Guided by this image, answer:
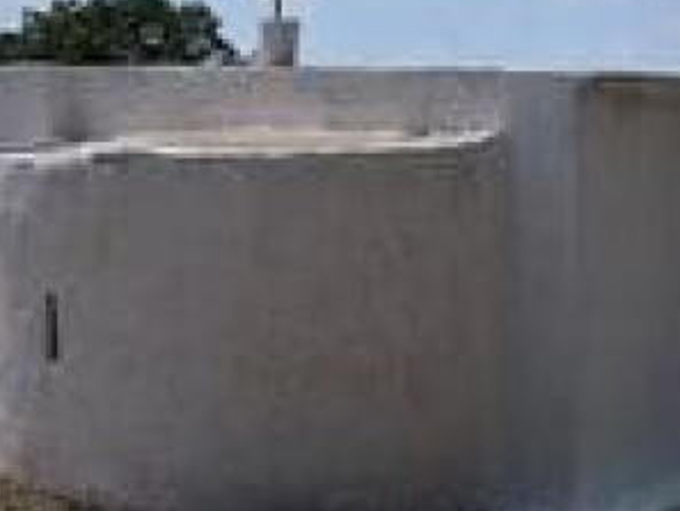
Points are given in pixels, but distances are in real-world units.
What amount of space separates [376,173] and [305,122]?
1.45 m

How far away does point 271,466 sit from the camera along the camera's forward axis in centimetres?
1183

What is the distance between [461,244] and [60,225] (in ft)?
7.31

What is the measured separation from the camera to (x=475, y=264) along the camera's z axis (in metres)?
12.2

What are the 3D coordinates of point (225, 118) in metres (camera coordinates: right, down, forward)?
(-0.70, -0.84, 13.59)

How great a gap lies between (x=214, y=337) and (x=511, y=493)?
193 cm

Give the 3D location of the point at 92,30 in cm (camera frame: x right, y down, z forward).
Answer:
(-471, -429, 4261)

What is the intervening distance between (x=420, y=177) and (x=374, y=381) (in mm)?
1140

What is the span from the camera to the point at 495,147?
484 inches

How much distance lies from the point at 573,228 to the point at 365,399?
1487 mm

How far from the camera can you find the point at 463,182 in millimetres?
12154

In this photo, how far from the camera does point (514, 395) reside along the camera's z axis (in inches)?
487

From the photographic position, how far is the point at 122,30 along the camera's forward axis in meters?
43.0

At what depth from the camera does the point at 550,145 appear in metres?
12.1

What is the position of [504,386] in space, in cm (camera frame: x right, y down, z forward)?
(93, 74, 1238)

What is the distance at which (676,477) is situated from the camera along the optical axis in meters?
13.4

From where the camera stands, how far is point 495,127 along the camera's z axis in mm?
12395

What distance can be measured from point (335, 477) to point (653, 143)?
9.47 ft
